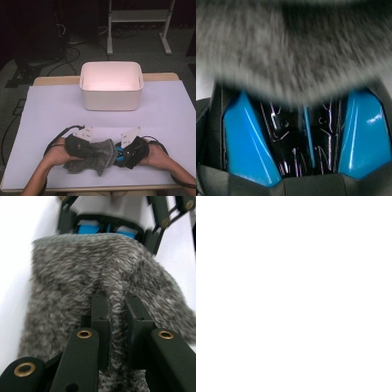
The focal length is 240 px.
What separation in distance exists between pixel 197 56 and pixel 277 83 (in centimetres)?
2.9

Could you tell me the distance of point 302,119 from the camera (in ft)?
0.24

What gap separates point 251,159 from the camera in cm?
6.6

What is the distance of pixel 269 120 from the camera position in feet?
0.24

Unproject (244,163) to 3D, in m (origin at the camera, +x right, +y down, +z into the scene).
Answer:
(-0.014, 0.018, 0.065)

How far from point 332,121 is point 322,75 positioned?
0.56 inches

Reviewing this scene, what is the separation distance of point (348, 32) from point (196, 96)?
74 millimetres

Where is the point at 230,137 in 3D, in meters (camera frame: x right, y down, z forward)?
(-0.018, 0.012, 0.069)

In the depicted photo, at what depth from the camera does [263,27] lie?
0.08 metres

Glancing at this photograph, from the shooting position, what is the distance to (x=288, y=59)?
76 mm

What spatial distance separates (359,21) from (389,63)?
1.9 cm

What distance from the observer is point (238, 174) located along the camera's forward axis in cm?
6.4

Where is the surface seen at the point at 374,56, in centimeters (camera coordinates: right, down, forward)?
(2.6, -1.3, 7.9)

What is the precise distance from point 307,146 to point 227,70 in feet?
0.11

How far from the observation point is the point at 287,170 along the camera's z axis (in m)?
0.07

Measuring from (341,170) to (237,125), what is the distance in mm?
32

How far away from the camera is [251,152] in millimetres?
67

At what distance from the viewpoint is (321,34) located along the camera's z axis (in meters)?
0.08
